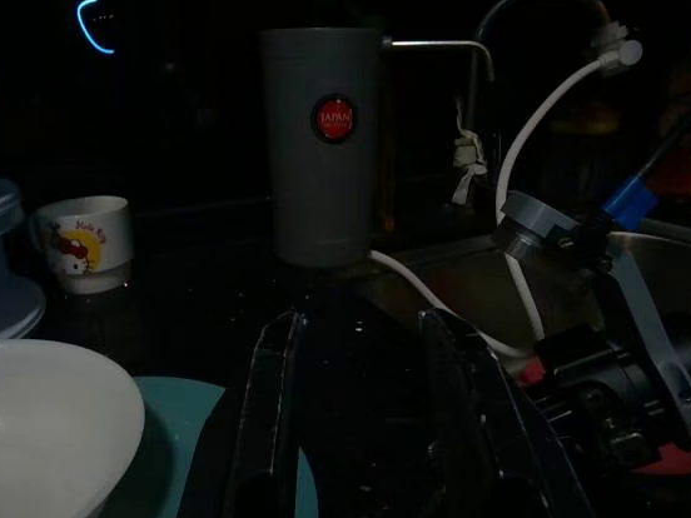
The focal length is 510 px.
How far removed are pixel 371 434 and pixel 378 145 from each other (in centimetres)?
34.0

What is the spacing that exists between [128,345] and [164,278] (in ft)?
0.451

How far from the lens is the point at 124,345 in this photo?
0.405 m

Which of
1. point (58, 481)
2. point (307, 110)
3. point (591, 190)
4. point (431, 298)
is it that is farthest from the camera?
point (591, 190)

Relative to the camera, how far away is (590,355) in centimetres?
24.4

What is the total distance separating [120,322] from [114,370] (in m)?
0.182

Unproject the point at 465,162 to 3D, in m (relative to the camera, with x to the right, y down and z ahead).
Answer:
(0.163, -0.134, 0.700)

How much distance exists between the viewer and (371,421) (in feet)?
1.047

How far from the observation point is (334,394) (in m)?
0.346

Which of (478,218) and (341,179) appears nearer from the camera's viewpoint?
(341,179)

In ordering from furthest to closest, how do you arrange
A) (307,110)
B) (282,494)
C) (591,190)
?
1. (591,190)
2. (307,110)
3. (282,494)

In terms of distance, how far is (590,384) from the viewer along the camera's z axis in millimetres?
238

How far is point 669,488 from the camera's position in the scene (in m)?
0.268

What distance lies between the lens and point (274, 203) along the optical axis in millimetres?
560

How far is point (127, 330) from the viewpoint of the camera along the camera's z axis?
42.9 cm

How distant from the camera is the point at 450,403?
0.089m

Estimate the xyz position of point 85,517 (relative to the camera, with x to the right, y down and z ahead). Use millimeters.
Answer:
(-98, 97, 190)

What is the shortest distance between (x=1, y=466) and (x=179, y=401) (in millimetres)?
97

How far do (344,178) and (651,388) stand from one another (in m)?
0.359

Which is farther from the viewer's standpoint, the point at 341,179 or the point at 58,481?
the point at 341,179

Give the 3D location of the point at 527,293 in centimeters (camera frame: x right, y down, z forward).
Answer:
(18.3, 3.4, 51.9)

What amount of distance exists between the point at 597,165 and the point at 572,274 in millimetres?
655

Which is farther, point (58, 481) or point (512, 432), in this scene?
point (58, 481)
